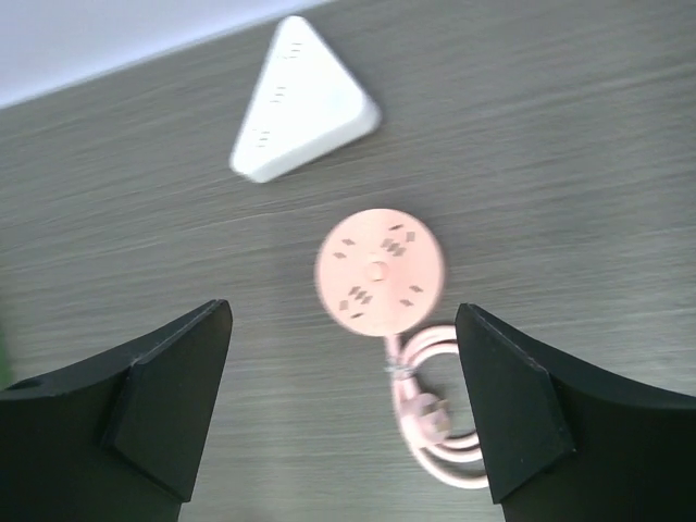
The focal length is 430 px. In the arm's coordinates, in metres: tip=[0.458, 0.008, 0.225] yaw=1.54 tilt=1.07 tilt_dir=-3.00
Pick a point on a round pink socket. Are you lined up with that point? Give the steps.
Round pink socket: at (380, 271)
Going straight down, the gripper lands at: (419, 323)
Gap right in the image ≈ -0.028 m
Gap up in the image ≈ 0.040 m
Image right, in the arm's axes = (cos(yaw), sin(yaw)) = (cos(1.54), sin(1.54)) = (0.031, 1.000)
Image up, in the arm's axes = (-sin(yaw), cos(yaw)) = (-1.000, 0.031)
Move = gap right × image right + gap up × image up = -0.028 × (0.031, 1.000) + 0.040 × (-1.000, 0.031) = (-0.041, -0.027) m
Target = tip + move = (0.458, 0.008) + (-0.041, -0.027) = (0.417, -0.019) m
Distance to move = √((-0.041)² + (-0.027)²) = 0.049 m
Lined up (within 0.02 m)? 0.049 ≥ 0.02, so no
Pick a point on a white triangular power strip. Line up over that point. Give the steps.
White triangular power strip: at (302, 100)
Going straight down, the gripper lands at: (419, 323)
Gap right in the image ≈ -0.090 m
Gap up in the image ≈ 0.185 m
Image right, in the arm's axes = (cos(yaw), sin(yaw)) = (cos(1.54), sin(1.54)) = (0.031, 1.000)
Image up, in the arm's axes = (-sin(yaw), cos(yaw)) = (-1.000, 0.031)
Move = gap right × image right + gap up × image up = -0.090 × (0.031, 1.000) + 0.185 × (-1.000, 0.031) = (-0.188, -0.084) m
Target = tip + move = (0.458, 0.008) + (-0.188, -0.084) = (0.270, -0.076) m
Distance to move = √((-0.188)² + (-0.084)²) = 0.206 m
Already lined up (within 0.02 m)? 0.206 ≥ 0.02, so no
